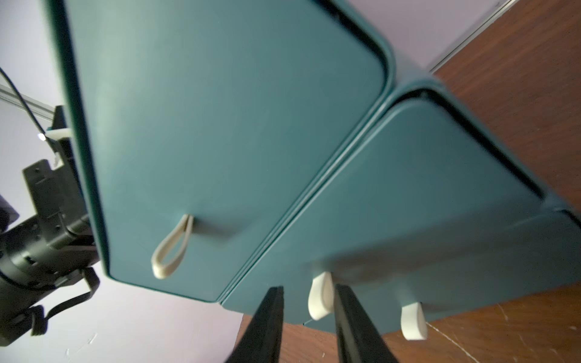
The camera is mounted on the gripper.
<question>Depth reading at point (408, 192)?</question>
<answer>0.067 meters.</answer>
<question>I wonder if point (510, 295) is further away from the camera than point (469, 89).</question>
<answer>No.</answer>
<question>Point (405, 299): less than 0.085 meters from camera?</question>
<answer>No.</answer>
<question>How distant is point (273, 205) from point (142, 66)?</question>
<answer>0.054 meters.</answer>
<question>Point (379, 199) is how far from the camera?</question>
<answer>0.071 meters.</answer>
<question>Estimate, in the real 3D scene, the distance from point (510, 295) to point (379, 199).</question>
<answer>0.112 meters.</answer>
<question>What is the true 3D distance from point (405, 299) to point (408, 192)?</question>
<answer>0.088 meters.</answer>
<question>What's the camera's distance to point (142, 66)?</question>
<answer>0.050 meters.</answer>
